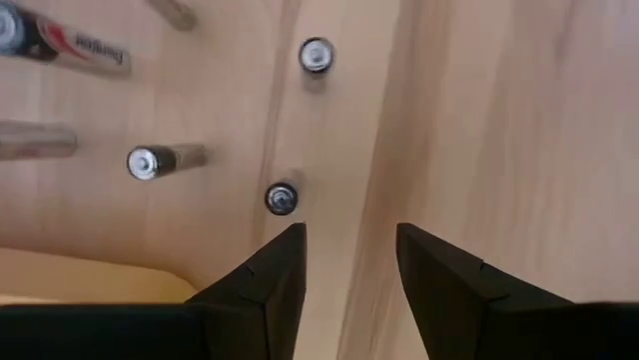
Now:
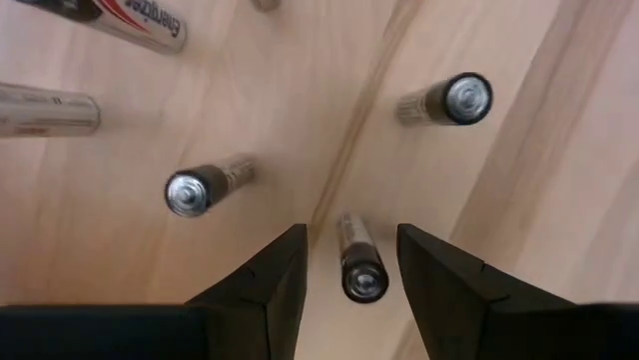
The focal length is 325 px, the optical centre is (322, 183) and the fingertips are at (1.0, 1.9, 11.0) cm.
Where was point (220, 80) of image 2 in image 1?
[163, 91]
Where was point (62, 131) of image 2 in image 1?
[48, 152]
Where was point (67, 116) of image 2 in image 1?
[50, 139]
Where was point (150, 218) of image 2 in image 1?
[131, 204]
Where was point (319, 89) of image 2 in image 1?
[241, 79]
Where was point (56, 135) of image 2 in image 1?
[44, 156]
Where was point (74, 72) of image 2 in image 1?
[50, 106]
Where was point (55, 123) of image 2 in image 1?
[41, 145]
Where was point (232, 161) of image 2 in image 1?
[180, 144]
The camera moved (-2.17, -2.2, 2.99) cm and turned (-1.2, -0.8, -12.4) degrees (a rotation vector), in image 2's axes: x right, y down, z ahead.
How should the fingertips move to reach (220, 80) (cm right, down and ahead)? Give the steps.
In image 1: (163, 91)
Lens distortion: small
Corrected for the turn = (163, 91) rotated by (1.2, 0.8, 12.4) degrees = (192, 53)
Shift in x = 192 - 220 = -28 px
Pixels from centre = 192 - 322 = -130 px
Depth = (focal length * move right - pixels from centre * move ahead) / shift = (325 * (-2.17) - (-130) * 2.99) / (-28) = (-705.25 - (-388.7)) / (-28) = -316.55 / (-28) = 11.3 cm
Right of the camera = (x - centre x) * depth / focal length = (220 - 322) * 11.3 / 325 = -3.5 cm
Down from the camera = (y - centre y) * depth / focal length = (80 - 183) * 11.3 / 325 = -3.6 cm
Offset = (right, down, depth) - fingertips = (-3.5, -3.6, 11.3) - (1.0, 1.9, 11.0) = (-4.5, -5.5, 0.3) cm
If I closed now, would that point be between the fingertips? no
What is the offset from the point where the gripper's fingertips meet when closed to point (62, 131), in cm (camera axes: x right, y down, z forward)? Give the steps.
In image 1: (48, 152)
Lens distortion: small
Corrected for the turn = (48, 152) rotated by (1.2, 0.8, 12.4) degrees = (68, 88)
Shift in y = 88 - 131 = -43 px
Pixels from centre = 88 - 183 = -95 px
Depth = (focal length * move down - pixels from centre * move ahead) / shift = (325 * (-2.2) - (-95) * 2.99) / (-43) = (-715 - (-284.05)) / (-43) = -430.95 / (-43) = 10.0 cm
Right of the camera = (x - centre x) * depth / focal length = (62 - 322) * 10.0 / 325 = -8.0 cm
Down from the camera = (y - centre y) * depth / focal length = (131 - 183) * 10.0 / 325 = -1.6 cm
Offset = (right, down, depth) - fingertips = (-8.0, -1.6, 10.0) - (1.0, 1.9, 11.0) = (-9.0, -3.5, -1.0) cm
If I closed now, would that point be between the fingertips? no
